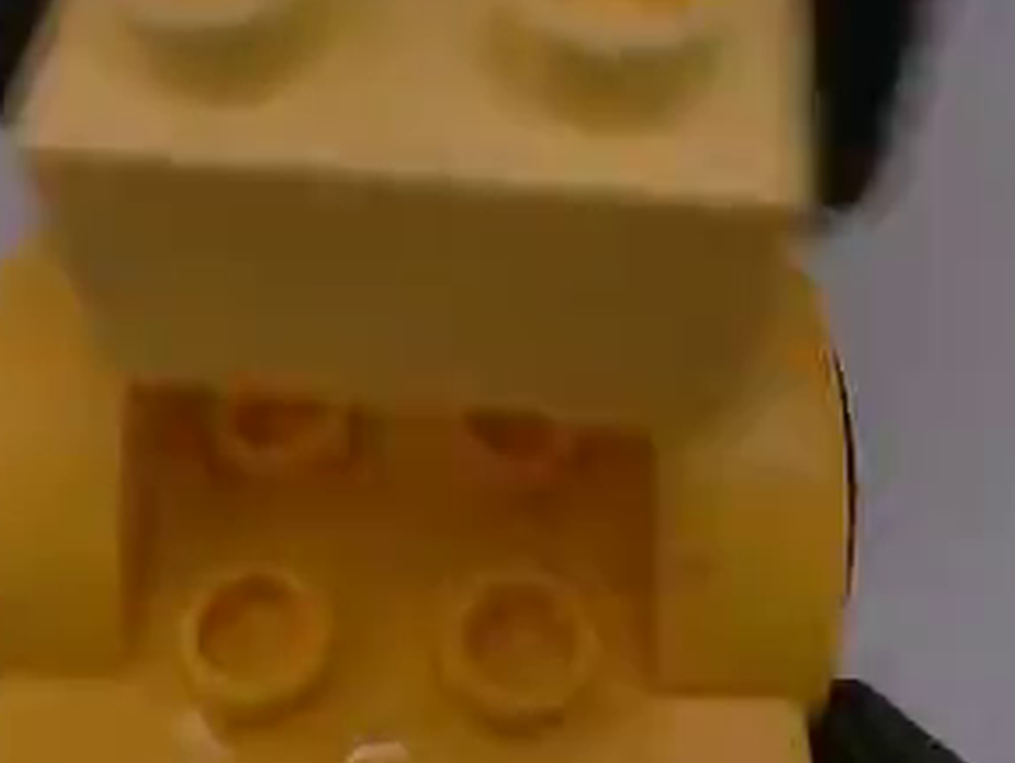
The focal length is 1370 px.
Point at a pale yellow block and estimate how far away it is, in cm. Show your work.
Position in the image: (428, 208)
Edges: (42, 29), (811, 51)
Apparent size = √((811 − 42)² + (51 − 29)²) = 769 px
Actual size ≈ 3.5 cm
Depth = focal length × actual size / apparent size = 1370 × 3.5 / 769 = 6.2 cm
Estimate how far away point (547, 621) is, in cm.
8.5
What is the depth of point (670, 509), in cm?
8.4
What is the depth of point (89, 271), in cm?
6.8
